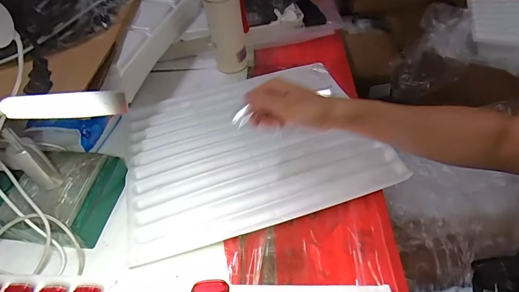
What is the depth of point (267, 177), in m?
0.508
